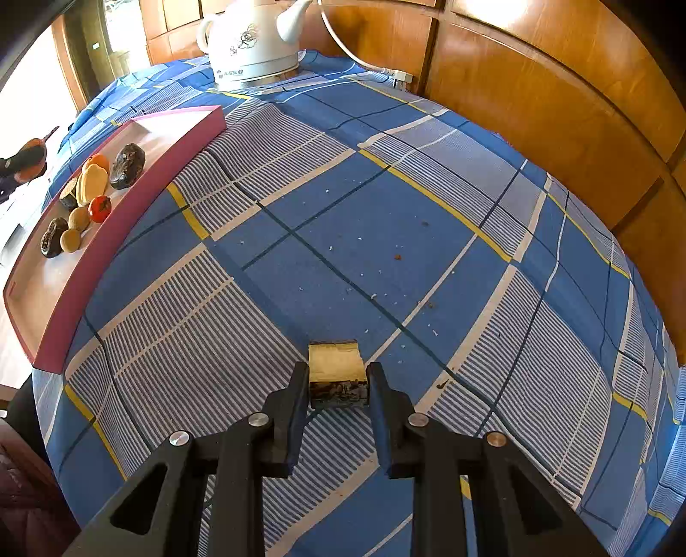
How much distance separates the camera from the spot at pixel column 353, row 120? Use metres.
Maybe 0.241 m.

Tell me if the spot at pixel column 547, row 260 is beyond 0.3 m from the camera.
no

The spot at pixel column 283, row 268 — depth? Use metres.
Somewhere near 0.163 m.

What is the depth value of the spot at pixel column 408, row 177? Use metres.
Around 0.206 m.

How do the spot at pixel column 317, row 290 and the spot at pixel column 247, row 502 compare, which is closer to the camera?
The spot at pixel column 247, row 502 is the nearer one.

